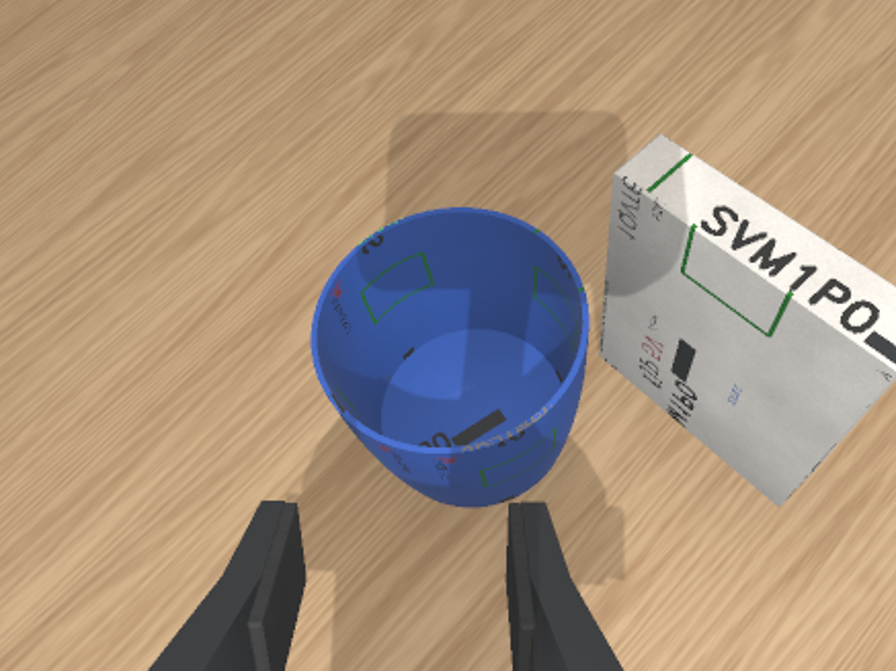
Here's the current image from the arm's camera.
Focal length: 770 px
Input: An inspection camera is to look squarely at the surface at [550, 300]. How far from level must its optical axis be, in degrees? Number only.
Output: 3
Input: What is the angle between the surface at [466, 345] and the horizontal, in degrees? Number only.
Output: 0
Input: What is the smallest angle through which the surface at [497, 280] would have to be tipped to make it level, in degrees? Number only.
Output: 86
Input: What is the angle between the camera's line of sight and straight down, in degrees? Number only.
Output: 30
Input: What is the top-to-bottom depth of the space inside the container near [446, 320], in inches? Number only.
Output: 2.7
